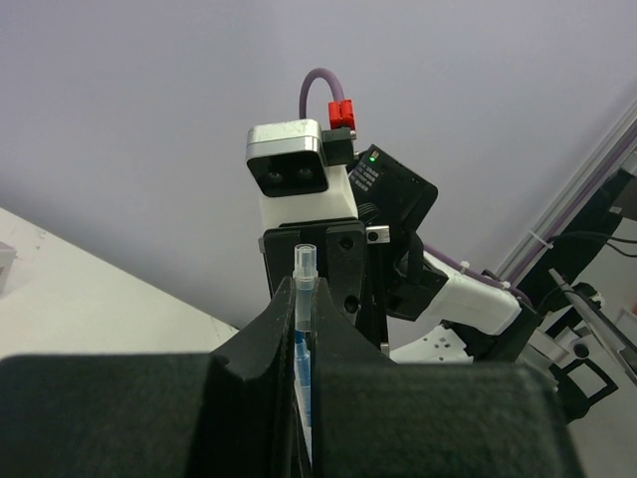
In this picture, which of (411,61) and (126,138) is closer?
(411,61)

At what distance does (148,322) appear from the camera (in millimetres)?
624

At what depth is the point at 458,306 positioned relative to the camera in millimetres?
416

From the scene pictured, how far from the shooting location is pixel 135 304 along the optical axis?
0.643 m

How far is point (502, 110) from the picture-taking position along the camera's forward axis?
0.630 meters

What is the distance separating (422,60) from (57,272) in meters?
0.671

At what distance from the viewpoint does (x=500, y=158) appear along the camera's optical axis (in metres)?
0.655

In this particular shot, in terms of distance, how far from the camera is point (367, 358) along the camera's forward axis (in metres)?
0.078

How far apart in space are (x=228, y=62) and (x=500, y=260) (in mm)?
587

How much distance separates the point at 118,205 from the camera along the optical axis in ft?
2.328

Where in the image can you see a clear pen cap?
(305, 284)

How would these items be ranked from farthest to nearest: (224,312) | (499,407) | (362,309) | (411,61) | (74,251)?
(224,312) → (74,251) → (411,61) → (362,309) → (499,407)

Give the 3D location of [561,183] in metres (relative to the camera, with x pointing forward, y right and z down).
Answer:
(0.662, 0.408, -0.100)

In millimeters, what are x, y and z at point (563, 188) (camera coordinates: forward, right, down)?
(641, 399, -89)

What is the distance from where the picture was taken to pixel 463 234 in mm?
702

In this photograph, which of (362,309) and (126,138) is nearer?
(362,309)

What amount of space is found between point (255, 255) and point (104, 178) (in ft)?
0.999

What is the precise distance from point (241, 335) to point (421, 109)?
621 millimetres
